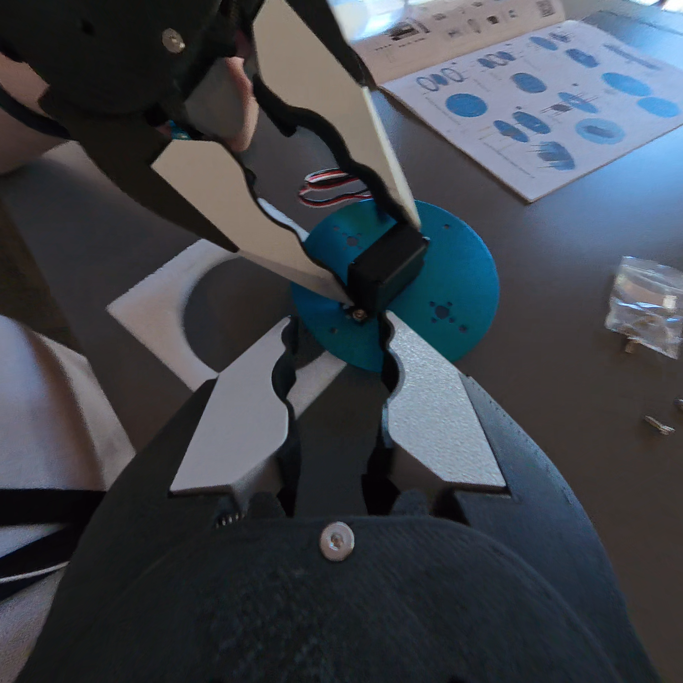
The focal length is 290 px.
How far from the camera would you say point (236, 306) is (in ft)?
0.61

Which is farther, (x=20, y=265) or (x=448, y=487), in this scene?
(x=20, y=265)

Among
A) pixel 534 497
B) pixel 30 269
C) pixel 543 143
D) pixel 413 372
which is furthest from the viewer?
pixel 30 269

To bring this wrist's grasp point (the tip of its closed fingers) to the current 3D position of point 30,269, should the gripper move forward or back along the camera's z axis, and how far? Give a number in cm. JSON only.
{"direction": "forward", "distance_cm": 144.1}

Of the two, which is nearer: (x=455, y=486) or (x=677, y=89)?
(x=455, y=486)

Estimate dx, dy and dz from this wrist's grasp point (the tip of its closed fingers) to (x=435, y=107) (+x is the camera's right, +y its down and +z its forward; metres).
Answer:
(0.094, -0.216, 0.128)

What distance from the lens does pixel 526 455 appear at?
6.9 centimetres

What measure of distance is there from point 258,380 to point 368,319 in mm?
83

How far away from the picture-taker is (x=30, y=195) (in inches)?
9.27

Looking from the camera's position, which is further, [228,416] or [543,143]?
[543,143]

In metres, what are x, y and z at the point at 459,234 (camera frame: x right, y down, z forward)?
(0.073, -0.066, 0.177)

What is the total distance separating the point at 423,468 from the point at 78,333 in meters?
0.22

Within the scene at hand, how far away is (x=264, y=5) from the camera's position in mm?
97

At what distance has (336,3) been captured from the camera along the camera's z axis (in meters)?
0.39

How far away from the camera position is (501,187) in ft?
0.76

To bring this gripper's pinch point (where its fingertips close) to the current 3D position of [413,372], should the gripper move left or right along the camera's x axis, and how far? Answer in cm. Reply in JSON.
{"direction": "right", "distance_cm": 2.6}

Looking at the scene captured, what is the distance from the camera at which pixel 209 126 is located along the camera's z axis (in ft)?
0.41

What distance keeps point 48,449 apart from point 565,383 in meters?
0.28

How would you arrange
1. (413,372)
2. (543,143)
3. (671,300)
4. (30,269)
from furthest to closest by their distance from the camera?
(30,269) → (543,143) → (671,300) → (413,372)

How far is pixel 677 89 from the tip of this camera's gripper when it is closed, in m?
0.44

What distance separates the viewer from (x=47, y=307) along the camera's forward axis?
1491mm

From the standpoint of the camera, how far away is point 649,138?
0.837 feet

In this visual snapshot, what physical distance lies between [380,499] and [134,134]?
178 mm

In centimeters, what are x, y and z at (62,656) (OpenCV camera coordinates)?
(-4.0, 4.6, 4.1)

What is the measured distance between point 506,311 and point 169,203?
0.619 feet

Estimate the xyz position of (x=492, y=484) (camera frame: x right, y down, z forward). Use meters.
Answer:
(0.033, 0.031, 0.063)

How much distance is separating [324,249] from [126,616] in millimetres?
169
